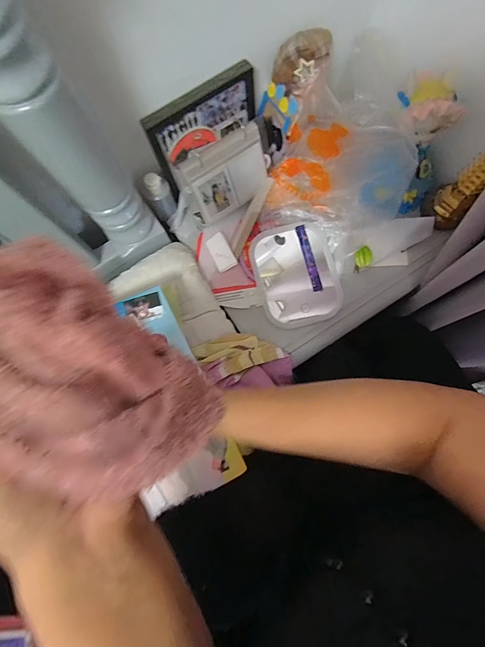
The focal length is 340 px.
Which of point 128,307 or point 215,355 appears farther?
point 215,355

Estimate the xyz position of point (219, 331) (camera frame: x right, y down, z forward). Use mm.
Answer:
(-40, 13, 582)

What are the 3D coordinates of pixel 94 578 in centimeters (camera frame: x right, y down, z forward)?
(-6.8, 11.7, 15.8)

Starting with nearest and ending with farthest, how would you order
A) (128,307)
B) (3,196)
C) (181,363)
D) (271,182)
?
(181,363) → (3,196) → (128,307) → (271,182)

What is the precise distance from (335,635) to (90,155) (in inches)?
23.32

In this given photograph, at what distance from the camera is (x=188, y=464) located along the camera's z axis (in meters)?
0.397

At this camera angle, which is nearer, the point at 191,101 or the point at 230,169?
the point at 191,101

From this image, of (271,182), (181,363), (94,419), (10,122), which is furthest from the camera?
(271,182)

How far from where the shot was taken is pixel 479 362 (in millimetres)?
650

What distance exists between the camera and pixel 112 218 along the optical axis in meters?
0.510

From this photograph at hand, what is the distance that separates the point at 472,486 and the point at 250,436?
16.9 centimetres

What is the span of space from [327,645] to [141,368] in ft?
1.355

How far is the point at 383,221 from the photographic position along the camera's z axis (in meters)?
0.580

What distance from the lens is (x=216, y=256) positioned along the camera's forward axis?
0.625 m

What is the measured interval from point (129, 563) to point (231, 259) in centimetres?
50.4

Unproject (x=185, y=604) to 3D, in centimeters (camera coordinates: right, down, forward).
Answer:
(-3.5, 17.2, 21.1)

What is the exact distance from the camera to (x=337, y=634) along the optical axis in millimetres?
370

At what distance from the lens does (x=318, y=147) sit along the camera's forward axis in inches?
22.82

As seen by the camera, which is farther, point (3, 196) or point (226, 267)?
point (226, 267)

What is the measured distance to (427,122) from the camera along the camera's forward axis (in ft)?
1.587

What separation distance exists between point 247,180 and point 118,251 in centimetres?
25.4

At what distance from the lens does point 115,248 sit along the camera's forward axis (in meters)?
0.571

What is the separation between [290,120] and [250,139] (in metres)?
0.096
